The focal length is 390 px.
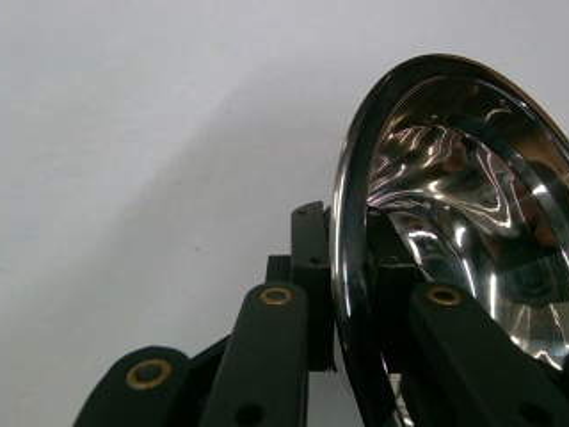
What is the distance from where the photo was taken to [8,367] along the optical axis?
116 millimetres

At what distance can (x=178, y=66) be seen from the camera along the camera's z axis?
14.9 cm

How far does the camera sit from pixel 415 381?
0.071 m

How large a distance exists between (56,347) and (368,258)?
0.101 metres

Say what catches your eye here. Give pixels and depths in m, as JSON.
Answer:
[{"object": "bowl", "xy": [495, 221], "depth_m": 0.158}]

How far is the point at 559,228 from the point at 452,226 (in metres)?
0.042

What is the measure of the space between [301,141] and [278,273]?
77 millimetres

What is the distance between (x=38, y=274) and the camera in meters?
0.123

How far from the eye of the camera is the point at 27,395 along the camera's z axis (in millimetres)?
116

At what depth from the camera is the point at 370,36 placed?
174mm

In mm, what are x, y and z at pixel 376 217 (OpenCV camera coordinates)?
(23, 1, 96)

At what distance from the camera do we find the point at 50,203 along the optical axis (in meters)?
0.128

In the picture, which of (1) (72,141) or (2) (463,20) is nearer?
(1) (72,141)

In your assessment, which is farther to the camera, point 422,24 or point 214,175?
point 422,24

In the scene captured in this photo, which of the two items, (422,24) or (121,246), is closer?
(121,246)

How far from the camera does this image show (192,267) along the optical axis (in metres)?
0.134

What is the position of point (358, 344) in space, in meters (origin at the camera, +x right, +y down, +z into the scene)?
(0.014, 0.025, 0.074)

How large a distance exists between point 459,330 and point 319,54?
13.6 centimetres
